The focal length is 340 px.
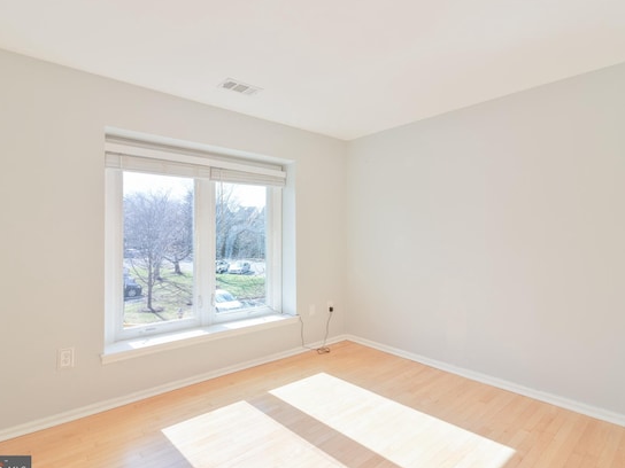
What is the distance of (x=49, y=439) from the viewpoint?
2044 mm

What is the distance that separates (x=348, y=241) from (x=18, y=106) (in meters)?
3.04

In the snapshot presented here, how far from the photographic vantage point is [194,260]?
123 inches

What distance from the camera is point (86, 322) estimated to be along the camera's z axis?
2362 millimetres

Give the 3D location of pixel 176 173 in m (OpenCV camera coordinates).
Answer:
(-1.13, -0.50, 2.88)

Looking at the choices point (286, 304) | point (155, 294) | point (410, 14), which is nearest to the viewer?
point (410, 14)

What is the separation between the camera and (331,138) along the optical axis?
3.90 metres

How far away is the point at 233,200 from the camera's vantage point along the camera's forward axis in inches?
134

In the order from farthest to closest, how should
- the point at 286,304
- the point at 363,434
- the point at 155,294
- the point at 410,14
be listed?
the point at 286,304
the point at 155,294
the point at 363,434
the point at 410,14

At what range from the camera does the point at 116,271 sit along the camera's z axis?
2.71 metres

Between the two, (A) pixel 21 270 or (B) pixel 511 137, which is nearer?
(A) pixel 21 270

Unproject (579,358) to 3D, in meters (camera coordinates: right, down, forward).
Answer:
(1.86, 0.87, 2.33)

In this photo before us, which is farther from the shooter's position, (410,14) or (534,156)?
(534,156)

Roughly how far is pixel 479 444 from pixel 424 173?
2.24 m

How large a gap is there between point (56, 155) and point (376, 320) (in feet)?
10.3

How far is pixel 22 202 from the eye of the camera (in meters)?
2.15

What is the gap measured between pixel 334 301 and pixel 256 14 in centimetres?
294

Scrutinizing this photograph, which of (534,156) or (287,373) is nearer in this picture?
(534,156)

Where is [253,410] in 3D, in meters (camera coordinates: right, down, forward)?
(-0.41, 1.22, 2.36)

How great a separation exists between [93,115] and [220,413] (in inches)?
87.4

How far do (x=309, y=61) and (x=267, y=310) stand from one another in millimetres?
2454

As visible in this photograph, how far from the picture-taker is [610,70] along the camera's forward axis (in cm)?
223

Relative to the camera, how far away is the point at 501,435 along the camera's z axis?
2.04 metres
